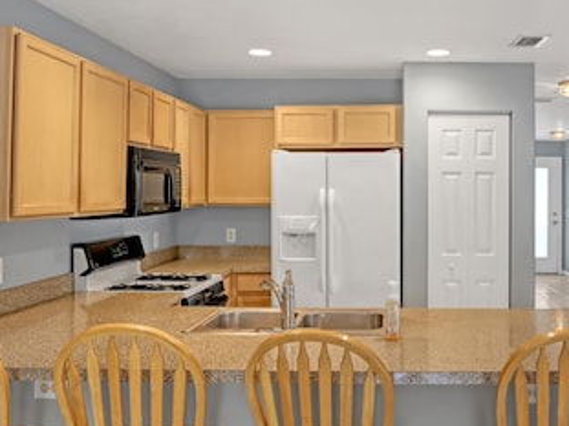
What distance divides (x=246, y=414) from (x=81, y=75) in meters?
1.64

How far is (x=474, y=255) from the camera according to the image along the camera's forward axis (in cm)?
454

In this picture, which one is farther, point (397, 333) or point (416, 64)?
point (416, 64)

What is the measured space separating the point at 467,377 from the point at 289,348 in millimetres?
617

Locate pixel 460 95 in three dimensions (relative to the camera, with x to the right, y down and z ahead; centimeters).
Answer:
(122, -82, 446)

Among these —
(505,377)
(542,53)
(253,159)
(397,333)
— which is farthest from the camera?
(253,159)

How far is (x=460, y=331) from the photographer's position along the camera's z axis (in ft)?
8.25

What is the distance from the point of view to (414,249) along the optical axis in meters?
4.62

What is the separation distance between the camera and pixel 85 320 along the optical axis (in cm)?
299

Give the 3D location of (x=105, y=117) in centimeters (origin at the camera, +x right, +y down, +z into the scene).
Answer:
(-84, -46, 332)

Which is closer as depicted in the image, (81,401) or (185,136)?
(81,401)

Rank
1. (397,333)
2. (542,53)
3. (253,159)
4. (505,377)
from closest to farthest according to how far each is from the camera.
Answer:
(505,377) < (397,333) < (542,53) < (253,159)

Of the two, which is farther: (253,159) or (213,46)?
(253,159)

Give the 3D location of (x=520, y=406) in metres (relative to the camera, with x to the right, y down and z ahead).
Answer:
(0.67, 0.55, 1.85)

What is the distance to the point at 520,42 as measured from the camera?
3.76 metres

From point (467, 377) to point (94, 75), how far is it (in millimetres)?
2169

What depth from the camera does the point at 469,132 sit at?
14.8 feet

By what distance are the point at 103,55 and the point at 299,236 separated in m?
1.68

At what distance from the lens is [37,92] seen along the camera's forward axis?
8.90 feet

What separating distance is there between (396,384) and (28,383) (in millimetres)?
1280

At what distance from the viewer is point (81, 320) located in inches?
118

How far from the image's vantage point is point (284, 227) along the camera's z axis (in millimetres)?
4596

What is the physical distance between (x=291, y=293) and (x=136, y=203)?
1.24m
